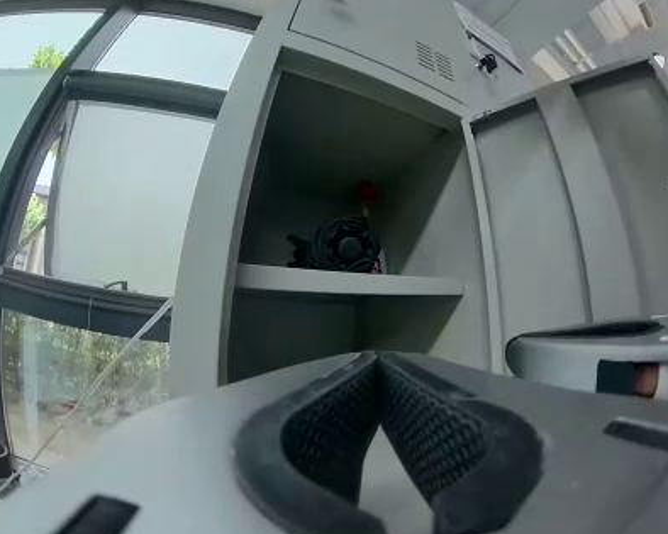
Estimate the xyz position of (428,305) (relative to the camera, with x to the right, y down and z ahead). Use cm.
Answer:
(13.6, 6.0, 35.9)

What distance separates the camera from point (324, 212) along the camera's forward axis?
0.606 m

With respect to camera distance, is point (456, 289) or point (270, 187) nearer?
point (456, 289)

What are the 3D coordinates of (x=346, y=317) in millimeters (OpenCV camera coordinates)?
(29, 123, 619)

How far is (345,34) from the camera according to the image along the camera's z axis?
0.228m

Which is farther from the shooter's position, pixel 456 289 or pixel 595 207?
pixel 456 289

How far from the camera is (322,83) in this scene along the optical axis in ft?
0.836

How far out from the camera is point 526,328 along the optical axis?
21.5cm

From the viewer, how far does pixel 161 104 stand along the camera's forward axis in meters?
0.840

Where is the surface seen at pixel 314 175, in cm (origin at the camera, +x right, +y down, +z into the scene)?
(-4.2, -18.3, 49.5)

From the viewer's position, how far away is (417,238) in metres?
0.397

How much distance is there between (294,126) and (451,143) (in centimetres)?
23.6

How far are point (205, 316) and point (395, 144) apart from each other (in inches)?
14.36

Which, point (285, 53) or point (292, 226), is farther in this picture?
point (292, 226)

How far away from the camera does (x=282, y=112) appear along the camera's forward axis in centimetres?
31.3

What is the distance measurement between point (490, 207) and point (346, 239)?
172 millimetres

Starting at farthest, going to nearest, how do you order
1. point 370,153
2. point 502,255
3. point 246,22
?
point 246,22 → point 370,153 → point 502,255

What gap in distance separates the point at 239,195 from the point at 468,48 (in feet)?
1.543

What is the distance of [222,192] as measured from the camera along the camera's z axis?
16.8cm

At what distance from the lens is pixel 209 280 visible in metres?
0.160

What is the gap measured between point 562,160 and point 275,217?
0.531 meters

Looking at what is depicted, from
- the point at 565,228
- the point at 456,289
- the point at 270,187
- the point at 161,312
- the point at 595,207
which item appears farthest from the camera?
the point at 270,187

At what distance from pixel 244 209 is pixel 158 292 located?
904 millimetres
